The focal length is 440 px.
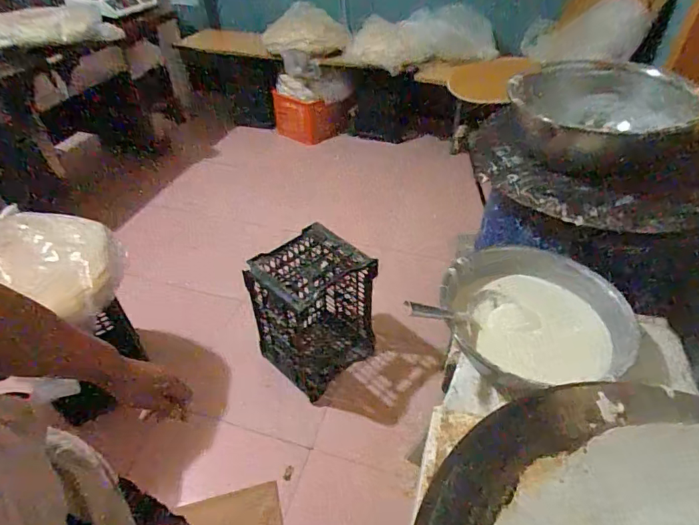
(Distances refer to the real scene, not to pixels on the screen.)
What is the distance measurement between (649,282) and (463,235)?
0.662 meters

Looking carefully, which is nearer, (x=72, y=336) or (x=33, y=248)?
(x=72, y=336)

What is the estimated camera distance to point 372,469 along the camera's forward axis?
52.28 inches

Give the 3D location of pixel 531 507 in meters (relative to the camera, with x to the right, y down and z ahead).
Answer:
(0.177, 0.239, 0.432)

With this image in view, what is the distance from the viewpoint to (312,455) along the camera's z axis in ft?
4.508

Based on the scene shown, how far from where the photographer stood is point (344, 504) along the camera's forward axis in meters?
1.269

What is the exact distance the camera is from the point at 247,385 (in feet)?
5.096

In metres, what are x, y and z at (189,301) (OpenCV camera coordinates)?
(-0.680, 0.165, 1.876)

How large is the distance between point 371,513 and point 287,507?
9.54 inches

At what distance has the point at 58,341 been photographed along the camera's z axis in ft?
1.670

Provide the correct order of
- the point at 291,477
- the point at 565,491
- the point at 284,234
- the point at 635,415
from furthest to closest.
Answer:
1. the point at 284,234
2. the point at 291,477
3. the point at 635,415
4. the point at 565,491

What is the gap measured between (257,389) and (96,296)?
2.000 ft

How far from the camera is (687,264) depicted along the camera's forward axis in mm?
967

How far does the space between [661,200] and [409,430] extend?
0.934 m

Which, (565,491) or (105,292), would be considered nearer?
(565,491)

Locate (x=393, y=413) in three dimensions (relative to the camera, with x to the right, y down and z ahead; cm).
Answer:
(14.7, 49.9, 146.2)

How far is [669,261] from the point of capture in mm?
983

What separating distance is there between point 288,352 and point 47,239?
784mm

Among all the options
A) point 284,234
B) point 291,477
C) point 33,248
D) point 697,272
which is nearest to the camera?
point 697,272

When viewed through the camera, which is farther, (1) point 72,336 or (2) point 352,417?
(2) point 352,417

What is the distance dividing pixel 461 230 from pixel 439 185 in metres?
0.196

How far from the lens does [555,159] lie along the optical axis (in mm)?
1038

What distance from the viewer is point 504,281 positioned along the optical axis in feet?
3.390
